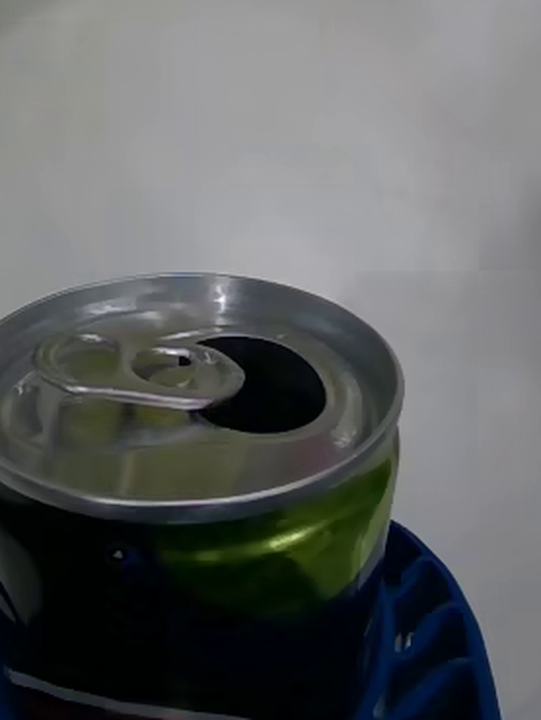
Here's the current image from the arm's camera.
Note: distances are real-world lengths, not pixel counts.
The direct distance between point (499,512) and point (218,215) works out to 14.5 cm.
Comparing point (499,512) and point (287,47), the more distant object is point (287,47).
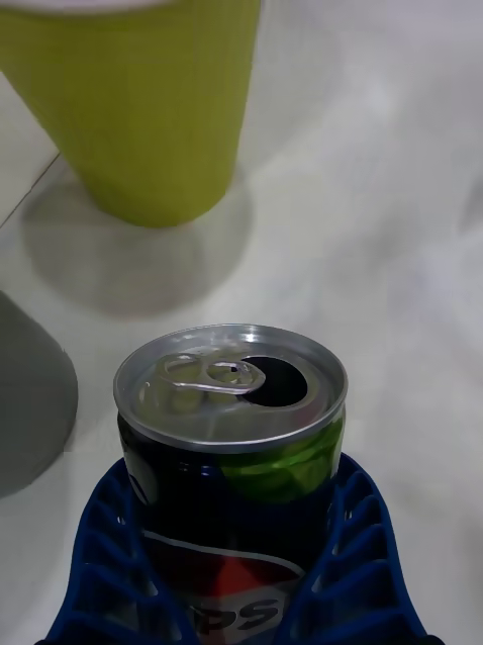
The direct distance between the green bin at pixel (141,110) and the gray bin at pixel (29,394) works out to 18.7 cm.
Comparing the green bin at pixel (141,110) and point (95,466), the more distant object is point (95,466).
